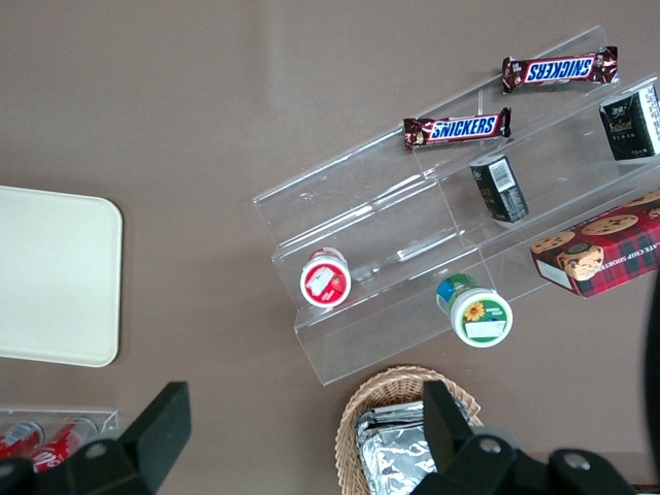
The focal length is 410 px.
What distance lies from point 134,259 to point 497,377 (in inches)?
21.77

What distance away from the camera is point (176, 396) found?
128 mm

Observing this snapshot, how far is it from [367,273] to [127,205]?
348mm

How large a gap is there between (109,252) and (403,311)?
42.0 cm

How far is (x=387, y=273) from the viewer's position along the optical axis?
0.573 m

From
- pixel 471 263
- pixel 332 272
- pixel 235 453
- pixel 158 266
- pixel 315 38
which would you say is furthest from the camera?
pixel 235 453

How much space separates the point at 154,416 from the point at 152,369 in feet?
1.840

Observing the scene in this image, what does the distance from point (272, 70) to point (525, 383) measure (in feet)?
1.858

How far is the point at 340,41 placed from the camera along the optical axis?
20.78 inches

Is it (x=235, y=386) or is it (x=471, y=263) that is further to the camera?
(x=235, y=386)

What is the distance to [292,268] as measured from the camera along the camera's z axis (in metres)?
0.552

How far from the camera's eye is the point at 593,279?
359 millimetres

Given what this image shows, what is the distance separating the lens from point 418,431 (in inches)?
21.32

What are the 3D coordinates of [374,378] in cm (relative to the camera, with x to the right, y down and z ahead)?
(5.5, 19.2, 58.4)

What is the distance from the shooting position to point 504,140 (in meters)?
0.515

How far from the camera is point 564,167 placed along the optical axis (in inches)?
21.58

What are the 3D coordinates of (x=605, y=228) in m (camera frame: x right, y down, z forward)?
(0.255, -0.015, 0.390)

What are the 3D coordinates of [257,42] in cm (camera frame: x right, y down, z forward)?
(-10.2, -26.0, 53.0)

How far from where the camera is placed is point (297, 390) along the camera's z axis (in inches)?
24.10

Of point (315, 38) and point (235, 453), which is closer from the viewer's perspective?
point (315, 38)

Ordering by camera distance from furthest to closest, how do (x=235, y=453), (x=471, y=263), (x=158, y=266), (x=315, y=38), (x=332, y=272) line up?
(x=235, y=453) → (x=158, y=266) → (x=315, y=38) → (x=471, y=263) → (x=332, y=272)

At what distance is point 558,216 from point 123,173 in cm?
59.3

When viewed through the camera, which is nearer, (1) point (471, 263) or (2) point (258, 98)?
(1) point (471, 263)
